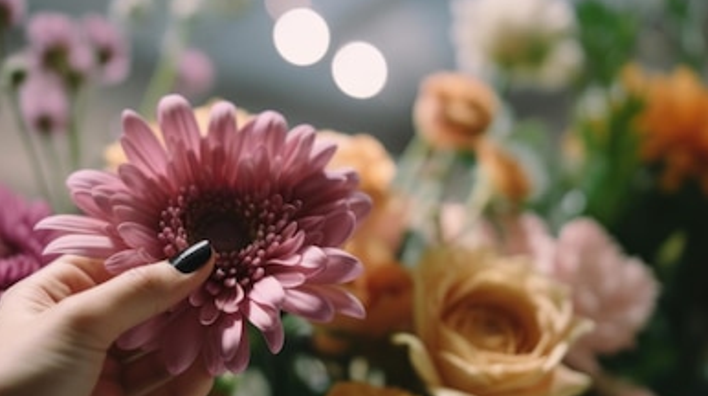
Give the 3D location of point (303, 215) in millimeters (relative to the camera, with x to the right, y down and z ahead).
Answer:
(-21, 7, 328)

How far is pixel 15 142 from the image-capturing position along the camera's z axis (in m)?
2.89

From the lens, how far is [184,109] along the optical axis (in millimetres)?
327

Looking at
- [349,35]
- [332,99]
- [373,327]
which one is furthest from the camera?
[332,99]

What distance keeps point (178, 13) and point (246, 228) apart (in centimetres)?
30

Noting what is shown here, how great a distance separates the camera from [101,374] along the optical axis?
34 centimetres

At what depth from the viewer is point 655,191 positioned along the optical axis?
0.73 metres

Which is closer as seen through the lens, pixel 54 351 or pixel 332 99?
pixel 54 351

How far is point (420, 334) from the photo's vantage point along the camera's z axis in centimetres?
42

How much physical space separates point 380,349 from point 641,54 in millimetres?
582

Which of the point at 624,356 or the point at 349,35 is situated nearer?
the point at 624,356

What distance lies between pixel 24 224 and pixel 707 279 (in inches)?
24.0

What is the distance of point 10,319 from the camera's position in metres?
0.29

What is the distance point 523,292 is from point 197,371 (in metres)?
0.20

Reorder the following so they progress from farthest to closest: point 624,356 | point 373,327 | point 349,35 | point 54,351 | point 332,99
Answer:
point 332,99 > point 349,35 > point 624,356 > point 373,327 > point 54,351

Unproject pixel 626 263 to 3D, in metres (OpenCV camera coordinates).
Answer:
(0.19, 0.05, 0.56)

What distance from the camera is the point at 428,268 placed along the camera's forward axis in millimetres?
448

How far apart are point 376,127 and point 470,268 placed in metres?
3.25

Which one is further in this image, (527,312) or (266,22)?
(266,22)

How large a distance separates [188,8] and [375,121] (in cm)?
317

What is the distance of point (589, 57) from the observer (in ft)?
2.63

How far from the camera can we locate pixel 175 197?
329 millimetres

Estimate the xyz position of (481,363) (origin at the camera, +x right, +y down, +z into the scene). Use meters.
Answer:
(0.06, 0.08, 0.40)
